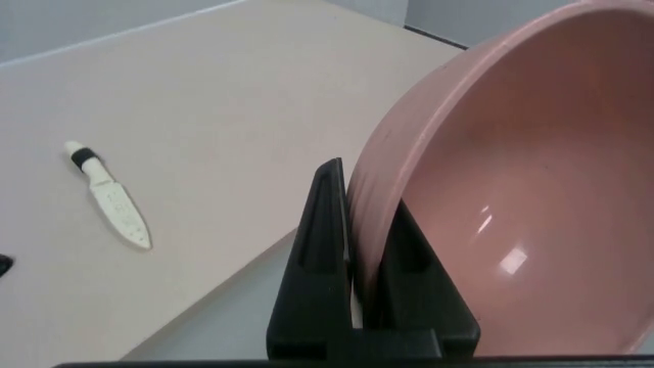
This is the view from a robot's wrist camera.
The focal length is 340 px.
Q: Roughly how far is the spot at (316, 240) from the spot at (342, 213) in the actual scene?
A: 1.3 cm
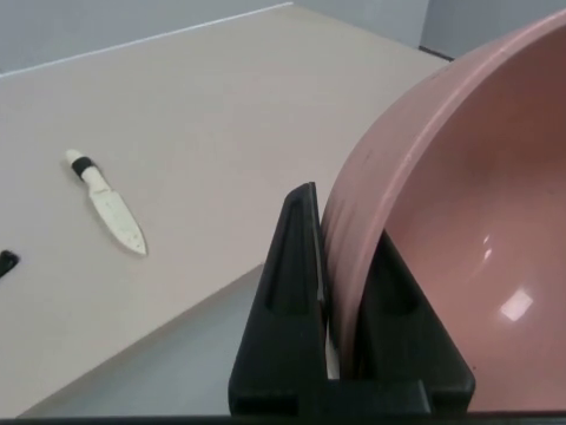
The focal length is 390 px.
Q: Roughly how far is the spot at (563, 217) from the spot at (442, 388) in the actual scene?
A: 12.7 cm
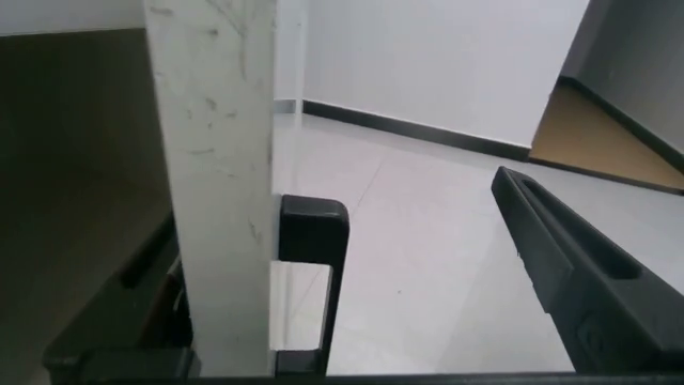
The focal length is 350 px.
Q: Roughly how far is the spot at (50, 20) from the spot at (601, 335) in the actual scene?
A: 26.4 cm
